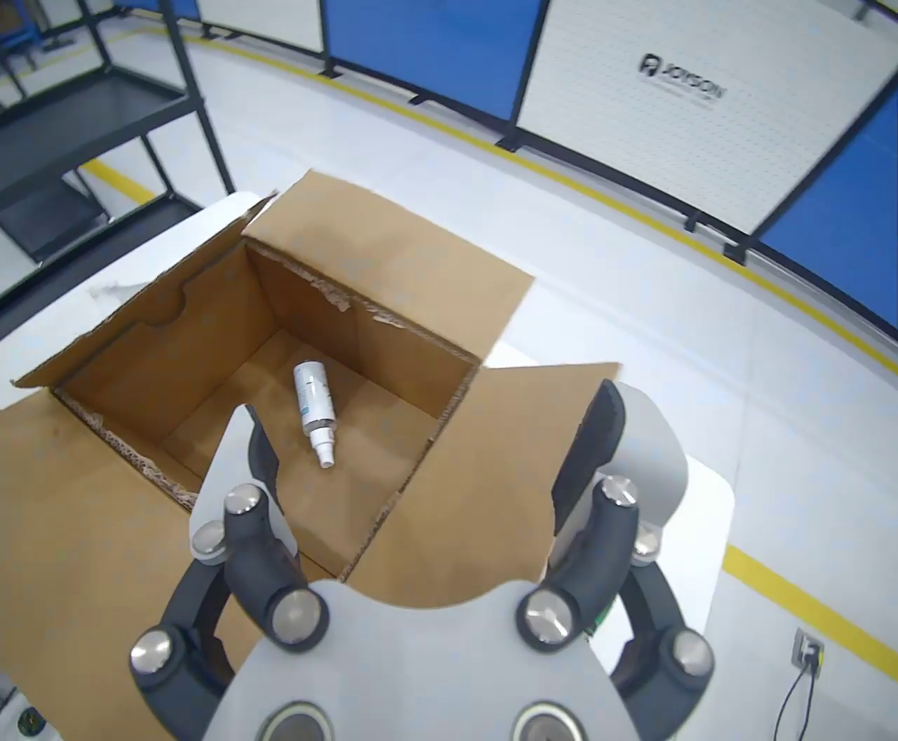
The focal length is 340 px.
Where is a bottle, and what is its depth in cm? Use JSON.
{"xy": [314, 408], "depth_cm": 38.9}
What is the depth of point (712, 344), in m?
1.43
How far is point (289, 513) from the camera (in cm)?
37.1
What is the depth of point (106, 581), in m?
0.19
